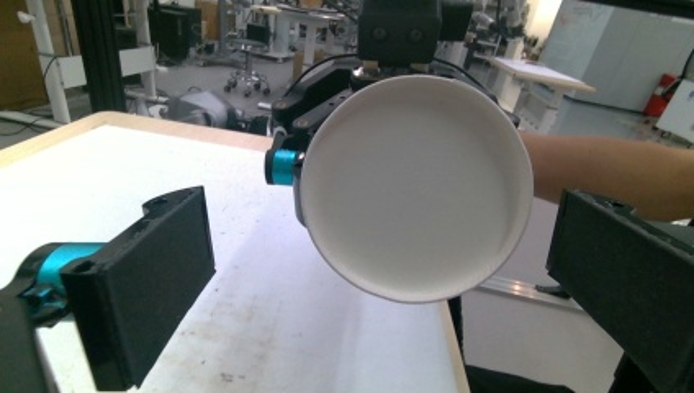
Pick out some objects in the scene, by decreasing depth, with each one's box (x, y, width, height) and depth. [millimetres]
1. red container: [643, 74, 35, 42]; 4222 mm
2. office chair: [224, 23, 46, 74]; 3851 mm
3. white table: [488, 57, 108, 77]; 3281 mm
4. white table: [0, 113, 468, 280]; 290 mm

